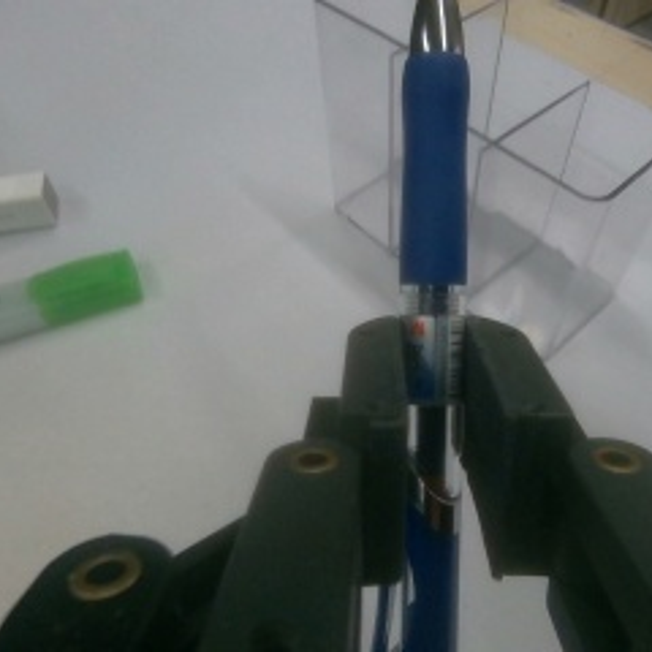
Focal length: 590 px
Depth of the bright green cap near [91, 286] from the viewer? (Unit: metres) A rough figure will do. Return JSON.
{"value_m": 0.24}

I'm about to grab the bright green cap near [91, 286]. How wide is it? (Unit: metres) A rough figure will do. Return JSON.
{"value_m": 0.02}

